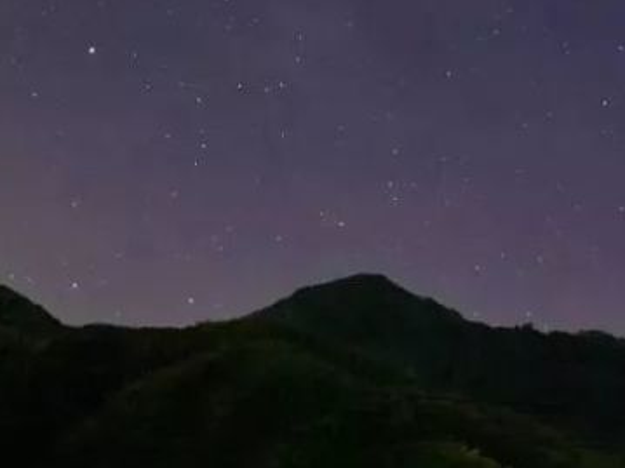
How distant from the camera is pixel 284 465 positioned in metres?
71.2

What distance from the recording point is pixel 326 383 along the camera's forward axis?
7861cm

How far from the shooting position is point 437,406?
78.6 m

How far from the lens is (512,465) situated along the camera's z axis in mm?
73600

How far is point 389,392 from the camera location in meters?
78.2
